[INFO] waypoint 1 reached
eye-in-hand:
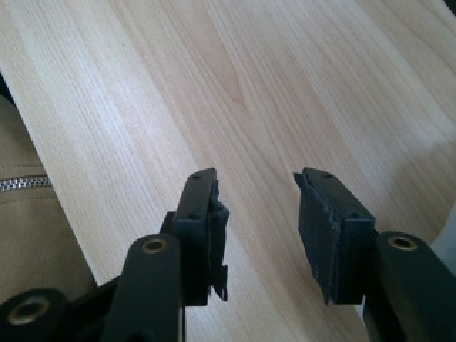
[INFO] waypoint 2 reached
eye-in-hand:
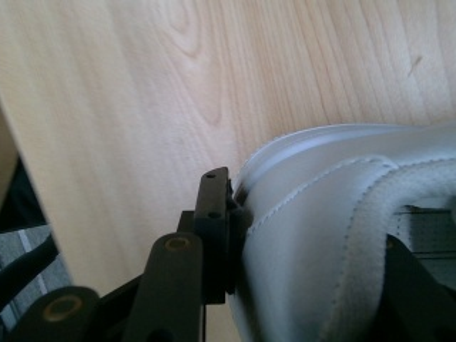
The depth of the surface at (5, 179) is 11.0 inches.
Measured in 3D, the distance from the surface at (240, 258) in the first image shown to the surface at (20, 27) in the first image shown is 8.1 inches.
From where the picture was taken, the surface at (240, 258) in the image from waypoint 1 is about 6.5 inches away.
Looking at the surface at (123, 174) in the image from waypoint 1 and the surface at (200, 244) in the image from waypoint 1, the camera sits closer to the surface at (200, 244) in the image from waypoint 1.
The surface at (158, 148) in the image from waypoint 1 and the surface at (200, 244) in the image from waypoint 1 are 4.6 inches apart.
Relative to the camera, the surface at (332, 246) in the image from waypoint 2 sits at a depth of 2.6 inches.
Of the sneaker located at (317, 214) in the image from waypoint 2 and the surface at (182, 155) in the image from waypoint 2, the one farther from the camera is the surface at (182, 155) in the image from waypoint 2.
